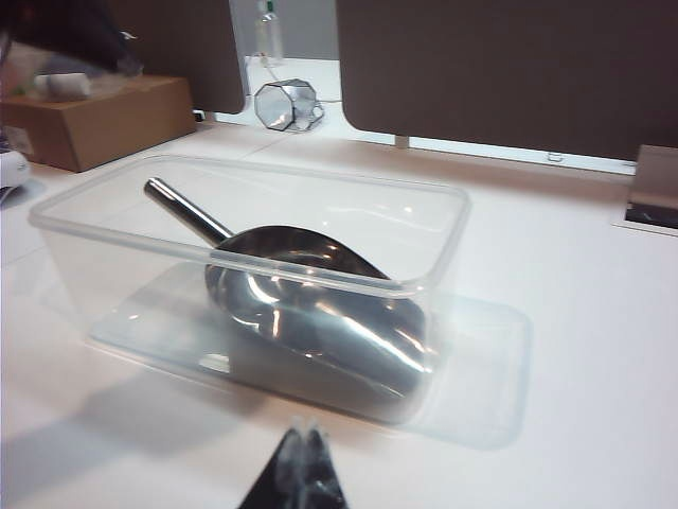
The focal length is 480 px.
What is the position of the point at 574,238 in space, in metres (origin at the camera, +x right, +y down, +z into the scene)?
(0.227, -0.015, 0.479)

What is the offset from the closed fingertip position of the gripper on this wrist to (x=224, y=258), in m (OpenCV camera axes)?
(-0.058, -0.034, 0.172)

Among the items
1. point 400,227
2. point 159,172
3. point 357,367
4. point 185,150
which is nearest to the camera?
point 357,367

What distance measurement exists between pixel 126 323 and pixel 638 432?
33.6 cm

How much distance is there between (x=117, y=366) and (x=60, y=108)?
47.1cm

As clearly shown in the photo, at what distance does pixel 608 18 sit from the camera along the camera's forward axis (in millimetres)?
520

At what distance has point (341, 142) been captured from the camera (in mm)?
776

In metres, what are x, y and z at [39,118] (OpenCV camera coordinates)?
(-0.431, -0.190, 0.682)

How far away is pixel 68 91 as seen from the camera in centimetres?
69.2

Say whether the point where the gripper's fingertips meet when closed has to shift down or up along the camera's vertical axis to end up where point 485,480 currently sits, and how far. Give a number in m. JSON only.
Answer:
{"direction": "down", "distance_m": 0.083}

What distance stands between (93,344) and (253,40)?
3.834 feet

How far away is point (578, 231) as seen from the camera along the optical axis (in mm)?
489

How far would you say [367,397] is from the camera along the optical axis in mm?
296

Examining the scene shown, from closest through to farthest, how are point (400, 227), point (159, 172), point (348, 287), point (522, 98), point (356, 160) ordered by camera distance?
point (348, 287) < point (400, 227) < point (159, 172) < point (522, 98) < point (356, 160)

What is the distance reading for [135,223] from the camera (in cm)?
40.3

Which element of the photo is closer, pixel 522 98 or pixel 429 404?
pixel 429 404

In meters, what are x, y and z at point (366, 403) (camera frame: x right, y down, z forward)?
(0.013, 0.092, 0.296)

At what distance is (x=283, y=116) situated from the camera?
0.834m

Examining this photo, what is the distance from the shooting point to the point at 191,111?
2.782ft

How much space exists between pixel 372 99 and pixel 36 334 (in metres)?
0.522

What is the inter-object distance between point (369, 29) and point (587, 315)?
0.482m

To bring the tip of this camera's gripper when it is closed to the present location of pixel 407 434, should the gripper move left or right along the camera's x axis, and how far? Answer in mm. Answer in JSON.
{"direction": "right", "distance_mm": 45}

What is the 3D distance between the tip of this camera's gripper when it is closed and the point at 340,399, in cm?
20.8

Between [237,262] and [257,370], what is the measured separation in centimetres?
8.5

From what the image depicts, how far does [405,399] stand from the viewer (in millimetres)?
305

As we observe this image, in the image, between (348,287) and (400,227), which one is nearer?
(348,287)

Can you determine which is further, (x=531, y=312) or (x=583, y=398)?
(x=531, y=312)
